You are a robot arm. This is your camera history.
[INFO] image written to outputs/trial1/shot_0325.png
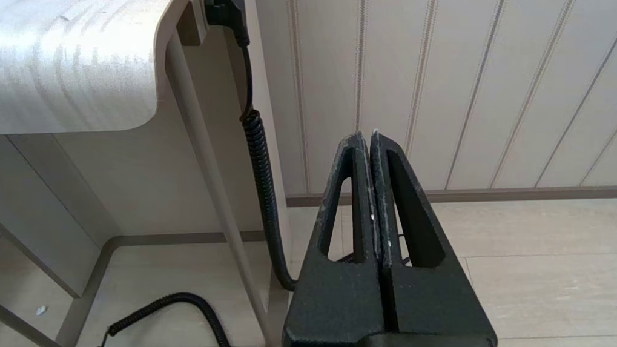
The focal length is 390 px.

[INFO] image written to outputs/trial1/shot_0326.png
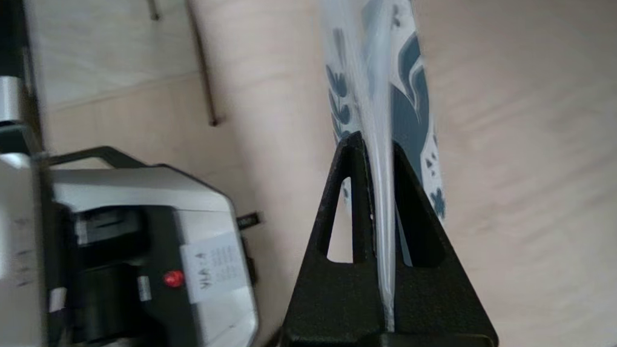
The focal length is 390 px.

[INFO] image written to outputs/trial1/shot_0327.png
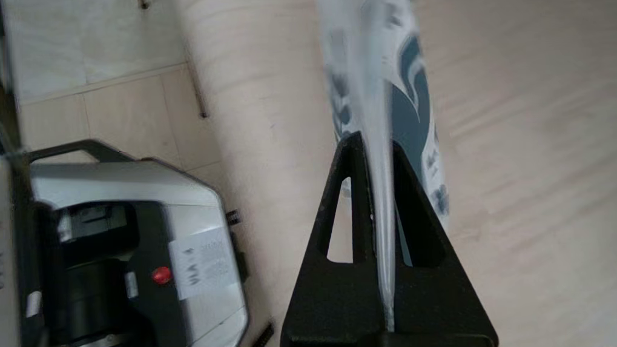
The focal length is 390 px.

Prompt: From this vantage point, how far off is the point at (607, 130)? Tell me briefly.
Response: The camera depth at the point at (607, 130) is 0.227 m.

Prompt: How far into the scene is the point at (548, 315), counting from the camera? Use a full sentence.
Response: The camera is separated from the point at (548, 315) by 0.181 m.

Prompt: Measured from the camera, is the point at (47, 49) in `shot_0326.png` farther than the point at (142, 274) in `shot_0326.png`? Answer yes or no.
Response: Yes

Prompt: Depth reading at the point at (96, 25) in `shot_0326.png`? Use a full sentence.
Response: From where the picture was taken, the point at (96, 25) in `shot_0326.png` is about 1.208 m away.

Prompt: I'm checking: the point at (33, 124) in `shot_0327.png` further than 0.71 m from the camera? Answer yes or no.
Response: Yes

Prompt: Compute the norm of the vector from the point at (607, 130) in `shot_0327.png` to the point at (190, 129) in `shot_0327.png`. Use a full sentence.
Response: The vector from the point at (607, 130) in `shot_0327.png` to the point at (190, 129) in `shot_0327.png` has a length of 0.982 m.

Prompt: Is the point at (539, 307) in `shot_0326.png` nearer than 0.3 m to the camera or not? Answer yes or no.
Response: Yes

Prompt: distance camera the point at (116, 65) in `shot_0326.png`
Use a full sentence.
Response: The estimated depth of the point at (116, 65) in `shot_0326.png` from the camera is 1.158 m.

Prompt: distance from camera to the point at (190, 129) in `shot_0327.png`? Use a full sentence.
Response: The point at (190, 129) in `shot_0327.png` lies at roughly 1.067 m from the camera.

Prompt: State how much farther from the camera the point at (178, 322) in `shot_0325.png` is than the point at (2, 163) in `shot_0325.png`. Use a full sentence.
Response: Seen from the camera, the point at (178, 322) in `shot_0325.png` lies further off than the point at (2, 163) in `shot_0325.png` by about 0.211 m.

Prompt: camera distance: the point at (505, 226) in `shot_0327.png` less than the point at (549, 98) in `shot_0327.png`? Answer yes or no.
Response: Yes

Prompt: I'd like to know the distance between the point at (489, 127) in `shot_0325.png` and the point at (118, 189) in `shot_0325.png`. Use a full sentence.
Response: The estimated distance from the point at (118, 189) in `shot_0325.png` to the point at (489, 127) in `shot_0325.png` is 0.925 m.

